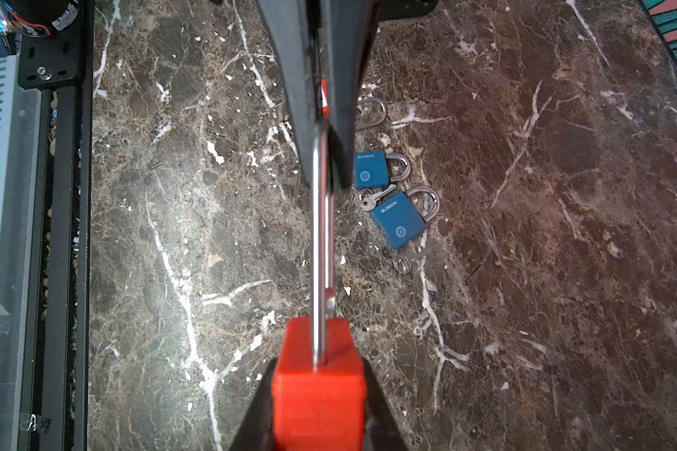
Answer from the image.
Prompt: Which wording, farther from or closer to, turns 'the small silver key at pixel x=374, y=198 is ___ the lens than the red plastic-bodied padlock at pixel x=318, y=388' into an incorrect statement? Return JSON.
Response: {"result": "closer to"}

Prompt: If this image were a map with north pointing up, which of the small silver key at pixel x=374, y=198 or the red plastic-bodied padlock at pixel x=318, y=388 would lie further north? Return JSON.
Response: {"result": "the small silver key"}

Prompt: Switching sharp focus from the small silver key at pixel x=374, y=198 to the red plastic-bodied padlock at pixel x=318, y=388, should the focus distance move farther or nearer? Return JSON.
Response: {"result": "nearer"}

Prompt: In a top-to-bottom list of what's in the photo, would the small silver key at pixel x=374, y=198 be placed after the red plastic-bodied padlock at pixel x=318, y=388? Return JSON.
Response: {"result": "no"}

